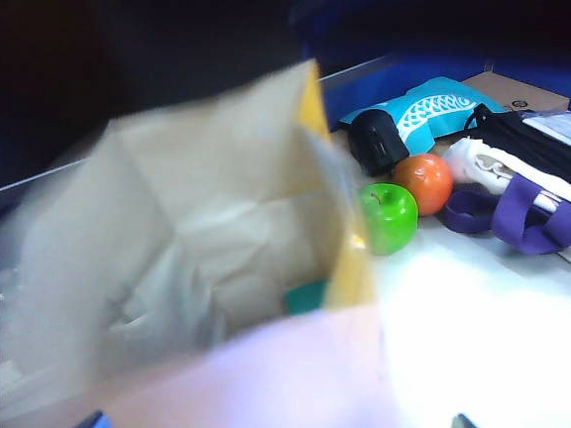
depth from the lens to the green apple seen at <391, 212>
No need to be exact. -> Estimated at 49 cm.
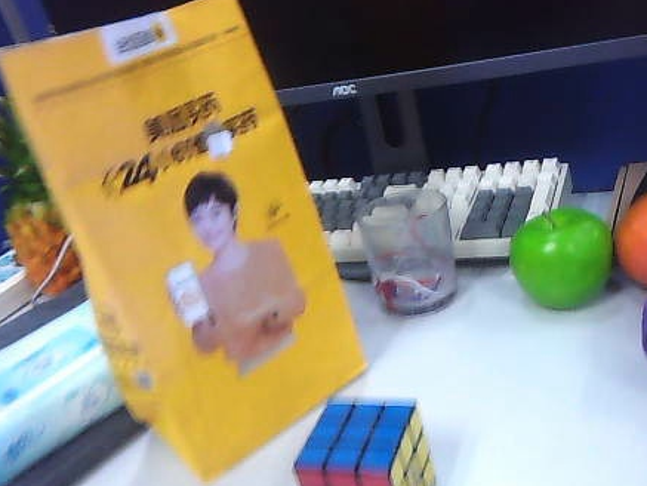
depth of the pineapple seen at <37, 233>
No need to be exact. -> Estimated at 73 cm.
